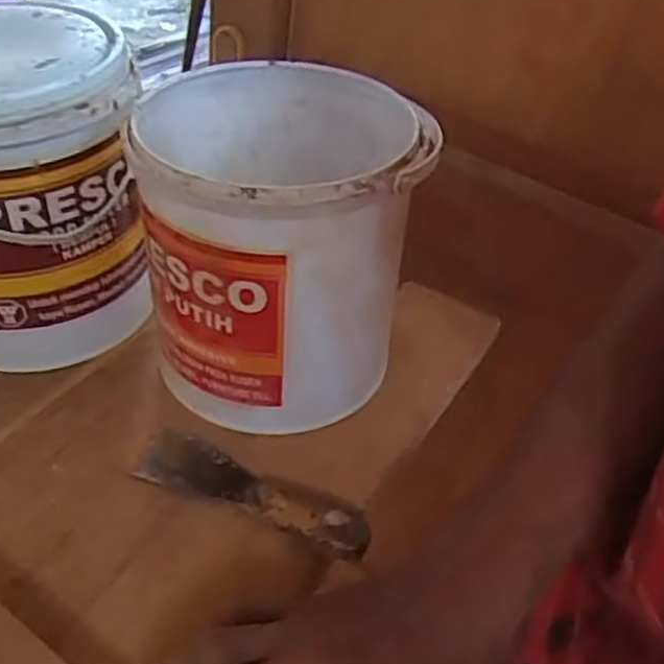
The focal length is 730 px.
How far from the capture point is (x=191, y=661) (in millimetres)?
326

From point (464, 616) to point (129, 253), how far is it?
34.0 cm

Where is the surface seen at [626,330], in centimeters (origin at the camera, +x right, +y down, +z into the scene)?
(15.1, -0.1, 37.8)

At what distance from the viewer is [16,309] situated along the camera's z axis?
1.620ft

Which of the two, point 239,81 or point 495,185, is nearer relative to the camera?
point 239,81

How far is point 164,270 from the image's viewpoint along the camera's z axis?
0.445m

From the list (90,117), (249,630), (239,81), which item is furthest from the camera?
(239,81)

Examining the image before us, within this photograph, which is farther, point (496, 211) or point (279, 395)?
point (496, 211)

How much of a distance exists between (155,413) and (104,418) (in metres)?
0.034

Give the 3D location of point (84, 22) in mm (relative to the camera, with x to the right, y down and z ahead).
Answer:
(-168, -210, 488)

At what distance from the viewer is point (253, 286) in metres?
0.418

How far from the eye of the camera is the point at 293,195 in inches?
14.80

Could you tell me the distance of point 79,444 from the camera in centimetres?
48.5

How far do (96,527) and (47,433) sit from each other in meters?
0.089

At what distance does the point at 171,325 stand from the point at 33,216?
10.9 centimetres

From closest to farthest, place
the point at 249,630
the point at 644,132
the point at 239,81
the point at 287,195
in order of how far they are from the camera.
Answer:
the point at 249,630 → the point at 287,195 → the point at 239,81 → the point at 644,132

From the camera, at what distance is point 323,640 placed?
12.60 inches

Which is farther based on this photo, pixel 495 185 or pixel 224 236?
pixel 495 185

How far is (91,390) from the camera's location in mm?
521

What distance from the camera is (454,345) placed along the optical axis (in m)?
0.573

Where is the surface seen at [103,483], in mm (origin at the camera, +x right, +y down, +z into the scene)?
(-144, 96, 462)

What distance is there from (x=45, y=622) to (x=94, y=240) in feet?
0.786

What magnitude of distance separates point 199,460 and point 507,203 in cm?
40.0
